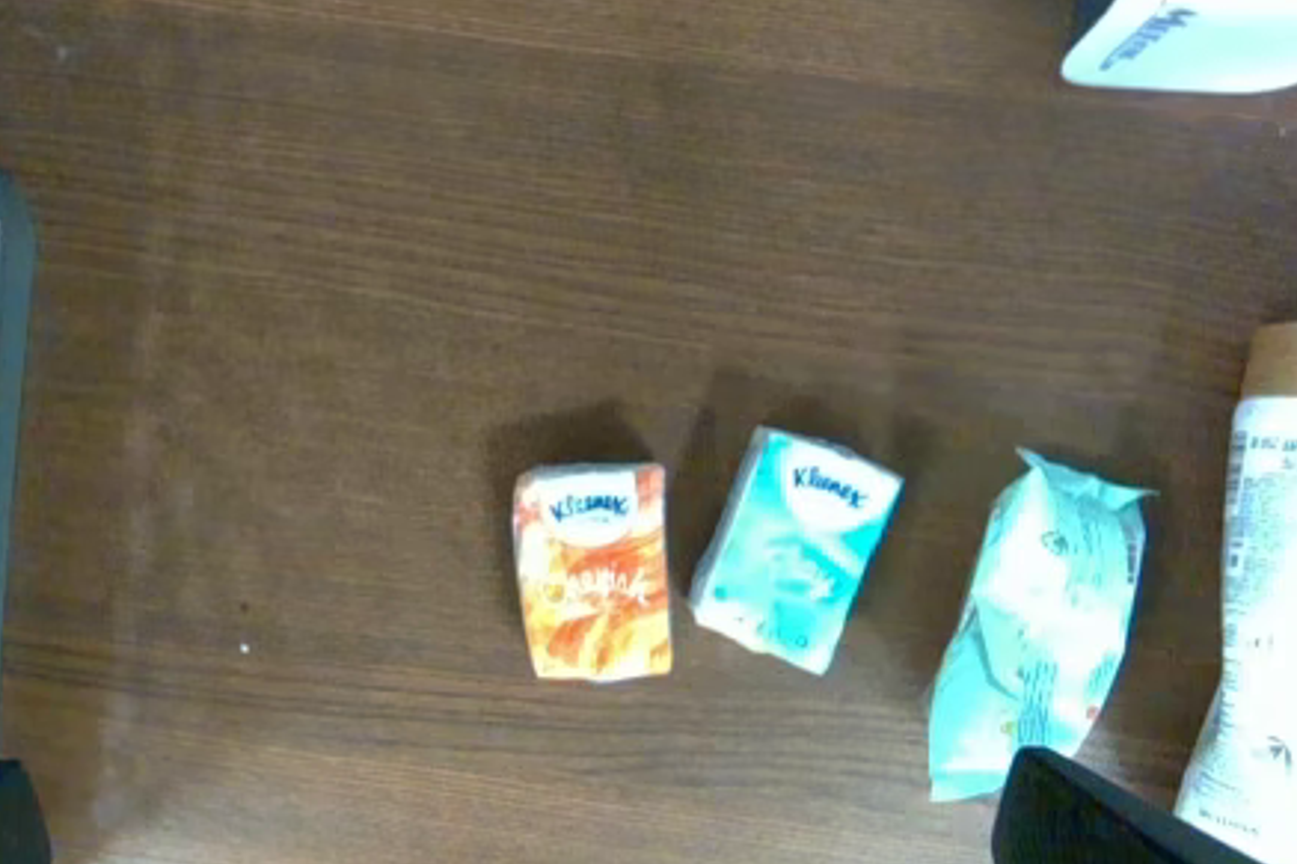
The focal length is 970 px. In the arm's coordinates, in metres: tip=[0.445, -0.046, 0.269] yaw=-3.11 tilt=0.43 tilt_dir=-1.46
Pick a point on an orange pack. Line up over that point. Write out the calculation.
Orange pack: pixel (589, 509)
Spot straight below the gripper: (553, 546)
Gap right in the picture ≈ 0.013 m
Gap up in the picture ≈ 0.014 m
Picture right, in the arm's axes = (cos(yaw), sin(yaw)) = (cos(-3.11), sin(-3.11)) = (-1.000, -0.032)
Picture up, in the arm's axes = (-sin(yaw), cos(yaw)) = (0.032, -1.000)
Move = gap right × picture right + gap up × picture up = 0.013 × (-1.000, -0.032) + 0.014 × (0.032, -1.000) = (-0.013, -0.014) m
New position = tip + move = (0.445, -0.046) + (-0.013, -0.014) = (0.432, -0.060) m
Distance to move = √((-0.013)² + (-0.014)²) = 0.019 m
Lined up to begin with (within 0.02 m)? 0.019 < 0.02, so yes
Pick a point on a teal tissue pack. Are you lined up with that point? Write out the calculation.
Teal tissue pack: pixel (811, 497)
Spot straight below the gripper: (553, 546)
Gap right in the picture ≈ 0.091 m
Gap up in the picture ≈ 0.018 m
Picture right, in the arm's axes = (cos(yaw), sin(yaw)) = (cos(-3.11), sin(-3.11)) = (-1.000, -0.032)
Picture up, in the arm's axes = (-sin(yaw), cos(yaw)) = (0.032, -1.000)
Move = gap right × picture right + gap up × picture up = 0.091 × (-1.000, -0.032) + 0.018 × (0.032, -1.000) = (-0.090, -0.021) m
New position = tip + move = (0.445, -0.046) + (-0.090, -0.021) = (0.355, -0.067) m
Distance to move = √((-0.090)² + (-0.021)²) = 0.092 m
Lined up (within 0.02 m)? 0.092 ≥ 0.02, so no
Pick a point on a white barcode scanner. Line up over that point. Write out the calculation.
White barcode scanner: pixel (1221, 10)
Spot straight below the gripper: (553, 546)
Gap right in the picture ≈ 0.211 m
Gap up in the picture ≈ 0.174 m
Picture right, in the arm's axes = (cos(yaw), sin(yaw)) = (cos(-3.11), sin(-3.11)) = (-1.000, -0.032)
Picture up, in the arm's axes = (-sin(yaw), cos(yaw)) = (0.032, -1.000)
Move = gap right × picture right + gap up × picture up = 0.211 × (-1.000, -0.032) + 0.174 × (0.032, -1.000) = (-0.205, -0.181) m
New position = tip + move = (0.445, -0.046) + (-0.205, -0.181) = (0.240, -0.227) m
Distance to move = √((-0.205)² + (-0.181)²) = 0.273 m
Lined up to begin with (within 0.02 m)? 0.273 ≥ 0.02, so no
